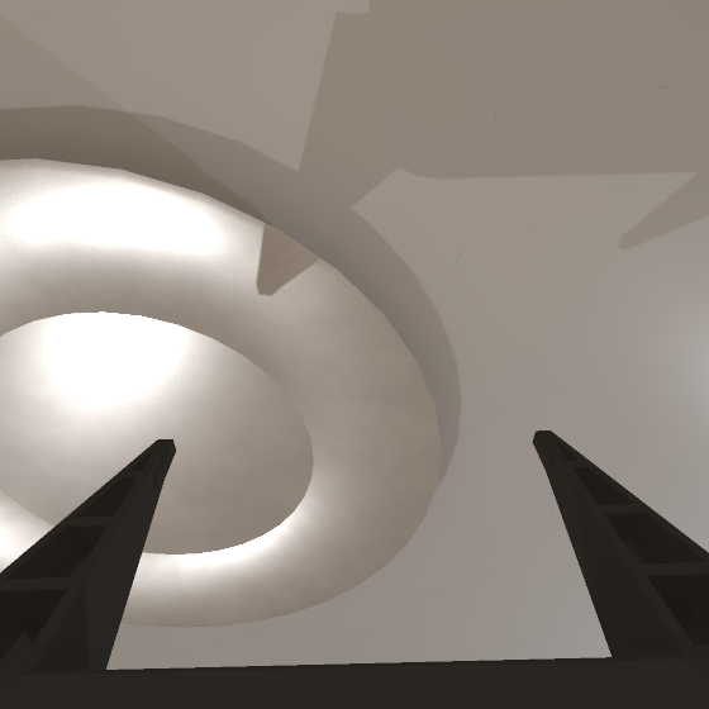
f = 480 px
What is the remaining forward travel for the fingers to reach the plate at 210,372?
~5.0 cm
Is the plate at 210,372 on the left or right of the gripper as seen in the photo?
left
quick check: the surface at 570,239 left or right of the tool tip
right
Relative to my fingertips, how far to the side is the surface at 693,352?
13.3 cm to the right
